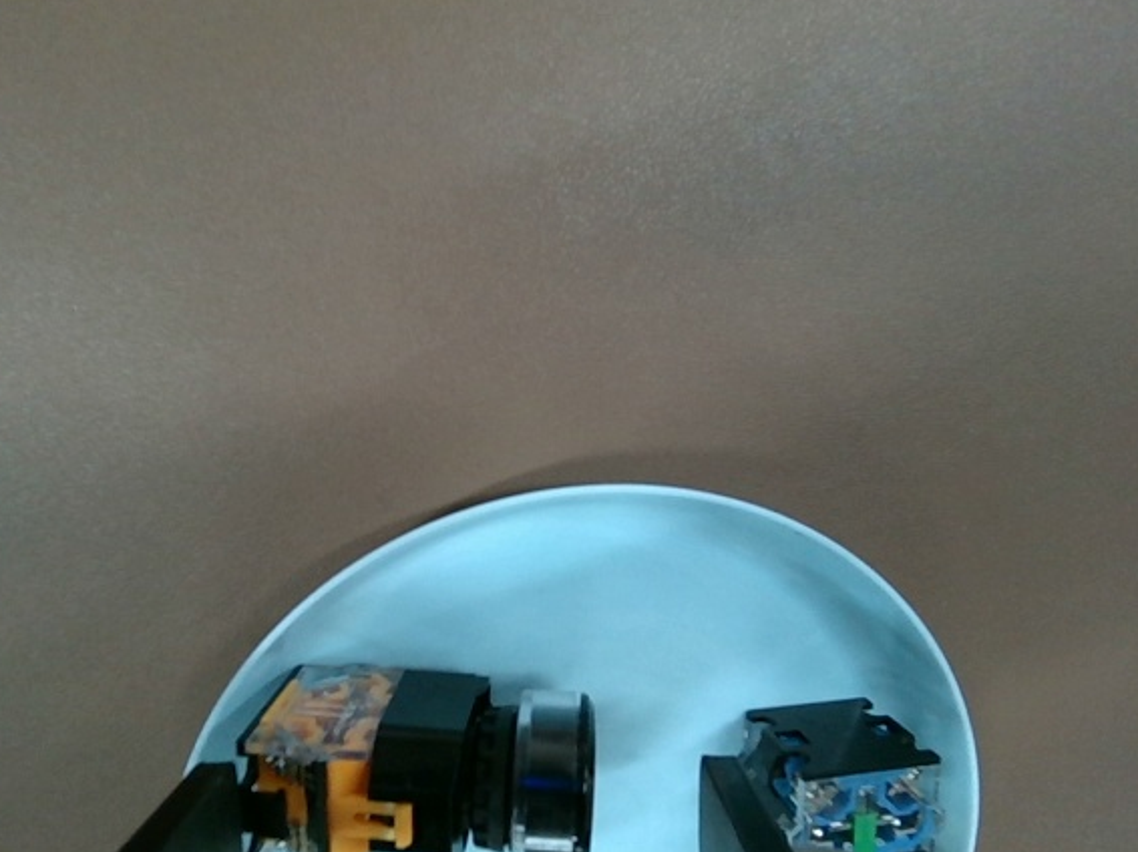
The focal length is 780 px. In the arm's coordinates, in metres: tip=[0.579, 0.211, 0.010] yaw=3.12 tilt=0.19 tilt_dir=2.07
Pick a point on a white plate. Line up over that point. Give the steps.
White plate: at (688, 607)
Where the gripper would land: (474, 775)
Error right in the picture ≈ 0.050 m
Error up in the picture ≈ 0.028 m
Picture right, in the arm's axes = (cos(yaw), sin(yaw)) = (cos(3.12), sin(3.12)) = (-1.000, 0.022)
Picture up, in the arm's axes = (-sin(yaw), cos(yaw)) = (-0.022, -1.000)
Move = error right * picture right + error up * picture up = 0.050 * (-1.000, 0.022) + 0.028 * (-0.022, -1.000) = (-0.051, -0.027) m
Goal = tip + move = (0.579, 0.211) + (-0.051, -0.027) = (0.528, 0.184) m
Length of the move = sqrt((-0.051)^2 + (-0.027)^2) = 0.058 m
Lined up before the move (within 0.02 m)? 0.058 >= 0.02, so no
